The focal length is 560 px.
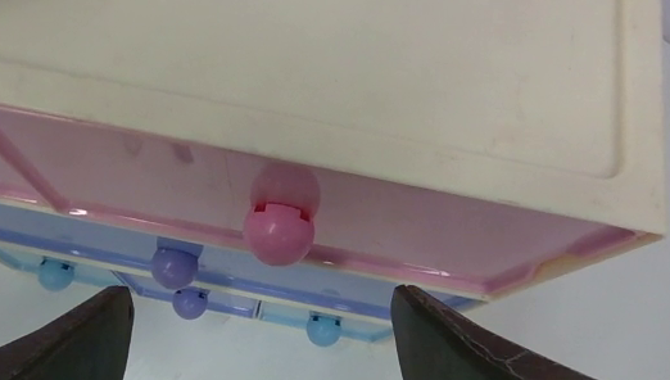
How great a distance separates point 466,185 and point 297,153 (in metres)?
0.031

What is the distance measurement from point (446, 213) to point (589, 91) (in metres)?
0.036

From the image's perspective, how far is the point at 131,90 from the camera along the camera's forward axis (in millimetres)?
99

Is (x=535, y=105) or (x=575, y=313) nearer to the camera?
(x=535, y=105)

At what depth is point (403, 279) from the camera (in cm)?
17.0

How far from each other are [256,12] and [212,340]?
0.251 meters

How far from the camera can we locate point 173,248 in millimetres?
203

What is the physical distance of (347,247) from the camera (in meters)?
0.151

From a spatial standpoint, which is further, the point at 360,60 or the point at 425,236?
the point at 425,236

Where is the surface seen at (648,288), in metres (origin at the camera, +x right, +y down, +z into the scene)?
(0.200, 0.064, 0.379)

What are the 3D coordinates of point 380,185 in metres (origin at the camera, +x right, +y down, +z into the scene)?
(0.008, -0.001, 0.104)

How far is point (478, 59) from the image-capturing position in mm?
114

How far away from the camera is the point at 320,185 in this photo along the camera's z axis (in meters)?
0.109

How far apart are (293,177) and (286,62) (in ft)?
0.072

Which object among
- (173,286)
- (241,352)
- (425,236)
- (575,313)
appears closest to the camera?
(425,236)

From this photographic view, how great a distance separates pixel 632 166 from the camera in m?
0.112

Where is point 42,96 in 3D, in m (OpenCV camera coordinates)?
(-0.053, -0.017, 0.096)

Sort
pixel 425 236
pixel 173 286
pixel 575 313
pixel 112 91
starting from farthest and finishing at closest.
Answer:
pixel 575 313, pixel 173 286, pixel 425 236, pixel 112 91

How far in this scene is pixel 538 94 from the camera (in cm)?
11.4

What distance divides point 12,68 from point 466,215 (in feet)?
0.297

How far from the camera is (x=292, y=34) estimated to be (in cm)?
10.9

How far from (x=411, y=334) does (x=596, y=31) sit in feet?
0.247

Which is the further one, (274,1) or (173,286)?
(173,286)
